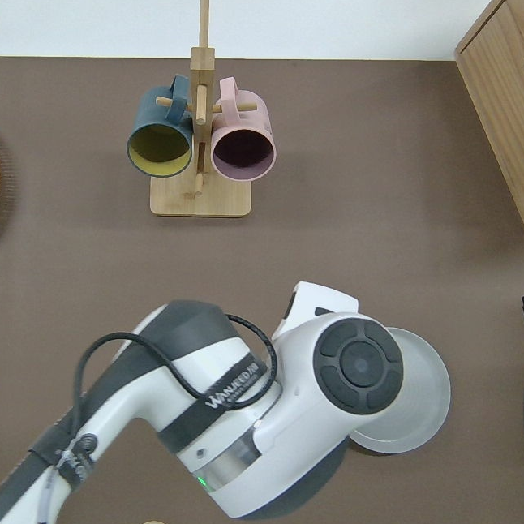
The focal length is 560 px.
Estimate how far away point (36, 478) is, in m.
0.364
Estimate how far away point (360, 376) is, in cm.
38.5
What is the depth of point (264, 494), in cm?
39.8
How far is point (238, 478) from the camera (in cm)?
40.1
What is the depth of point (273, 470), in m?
0.396
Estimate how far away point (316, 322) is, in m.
0.422
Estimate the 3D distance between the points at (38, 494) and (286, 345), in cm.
20.7
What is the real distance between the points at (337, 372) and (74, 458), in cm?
18.6
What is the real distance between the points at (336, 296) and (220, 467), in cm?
22.2
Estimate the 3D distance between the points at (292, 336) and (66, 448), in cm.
18.8
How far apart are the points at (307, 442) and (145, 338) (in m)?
0.137
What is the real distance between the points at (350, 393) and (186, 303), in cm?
14.0
